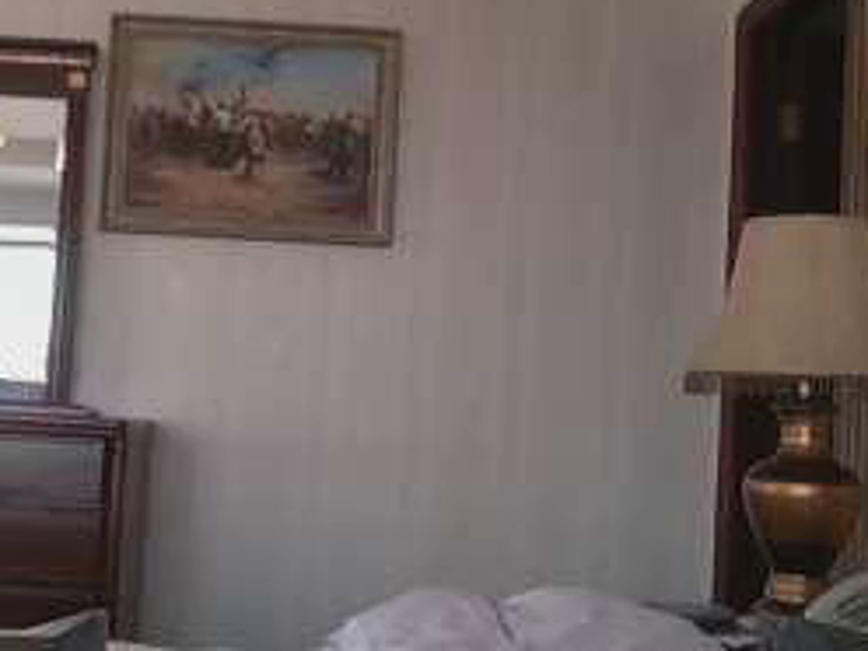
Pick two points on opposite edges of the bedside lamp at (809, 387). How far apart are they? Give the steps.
Actual size ≈ 56.2 cm
Endpoints: (747, 221), (857, 516)
Size in pixels = sqrt((857 - 747)^2 + (516 - 221)^2) = 315 px
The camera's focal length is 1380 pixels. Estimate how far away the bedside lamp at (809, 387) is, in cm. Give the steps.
Distance = focal length * actual size / size in pixels = 1380 * 56.2 / 315 = 246.2 cm
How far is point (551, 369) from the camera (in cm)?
373.6
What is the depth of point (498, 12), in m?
3.796
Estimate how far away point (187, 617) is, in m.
3.656
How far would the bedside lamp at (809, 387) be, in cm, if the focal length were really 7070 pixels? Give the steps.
Distance = focal length * actual size / size in pixels = 7070 * 56.2 / 315 = 1261.4 cm
